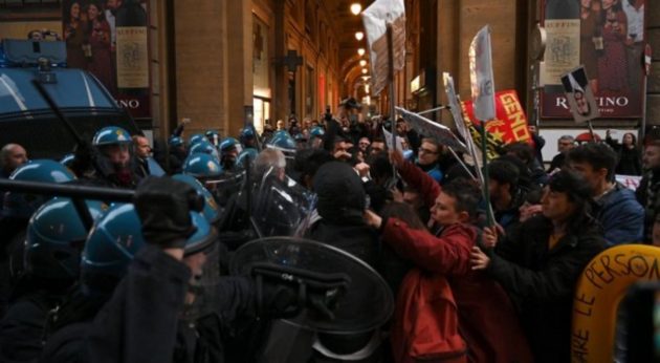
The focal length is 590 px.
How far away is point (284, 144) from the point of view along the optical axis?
9.03 metres

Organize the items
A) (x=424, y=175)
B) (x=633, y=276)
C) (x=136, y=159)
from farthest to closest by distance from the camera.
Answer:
(x=136, y=159)
(x=424, y=175)
(x=633, y=276)

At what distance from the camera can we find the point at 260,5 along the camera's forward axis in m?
20.8

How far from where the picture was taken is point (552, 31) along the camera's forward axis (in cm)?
1284

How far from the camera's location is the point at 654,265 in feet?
8.02

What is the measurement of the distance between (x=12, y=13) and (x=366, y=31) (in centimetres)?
1892

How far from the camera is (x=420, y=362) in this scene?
8.79 ft

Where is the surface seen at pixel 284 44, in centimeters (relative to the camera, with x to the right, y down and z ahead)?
(-187, -561, 2417)

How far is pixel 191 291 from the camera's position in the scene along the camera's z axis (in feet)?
5.10

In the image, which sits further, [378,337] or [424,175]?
[424,175]

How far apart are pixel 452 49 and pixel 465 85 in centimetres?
131

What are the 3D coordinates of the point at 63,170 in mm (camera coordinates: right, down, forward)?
(-1763, -73, 3898)

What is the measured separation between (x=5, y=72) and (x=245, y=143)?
14.6 ft

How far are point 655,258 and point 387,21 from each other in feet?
8.90

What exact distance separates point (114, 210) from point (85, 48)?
1387cm

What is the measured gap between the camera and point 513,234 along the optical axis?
10.9ft

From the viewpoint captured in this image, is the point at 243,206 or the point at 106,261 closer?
the point at 106,261

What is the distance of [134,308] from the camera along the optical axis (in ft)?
4.17

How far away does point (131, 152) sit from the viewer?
5.91 m

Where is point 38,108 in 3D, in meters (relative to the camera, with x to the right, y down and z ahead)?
(-3.50, -0.87, 7.06)

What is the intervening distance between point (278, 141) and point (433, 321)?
22.0ft

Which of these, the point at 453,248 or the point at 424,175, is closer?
the point at 453,248

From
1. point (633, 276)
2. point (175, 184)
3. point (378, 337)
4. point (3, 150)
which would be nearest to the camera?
point (175, 184)
